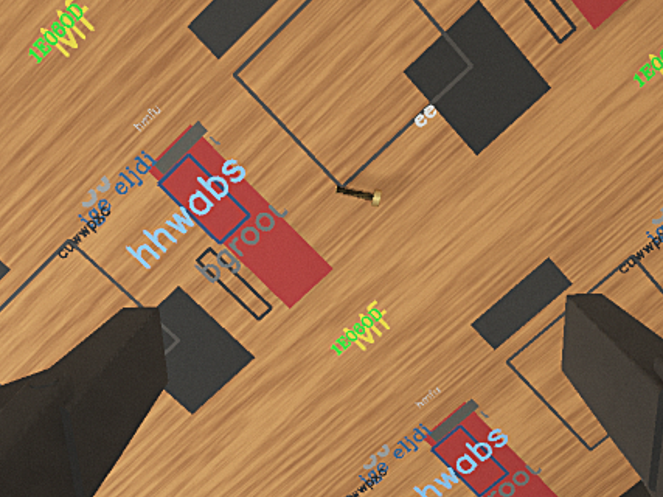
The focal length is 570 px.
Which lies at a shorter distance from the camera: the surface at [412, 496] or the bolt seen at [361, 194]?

bolt seen at [361, 194]

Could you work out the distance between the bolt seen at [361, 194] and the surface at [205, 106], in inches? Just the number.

2.9

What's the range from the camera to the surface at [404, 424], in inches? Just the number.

10.6

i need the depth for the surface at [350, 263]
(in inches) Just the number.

9.9

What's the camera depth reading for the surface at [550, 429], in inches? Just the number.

10.5

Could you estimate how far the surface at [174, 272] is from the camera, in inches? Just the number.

10.0

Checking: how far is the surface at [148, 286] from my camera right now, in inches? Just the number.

10.1

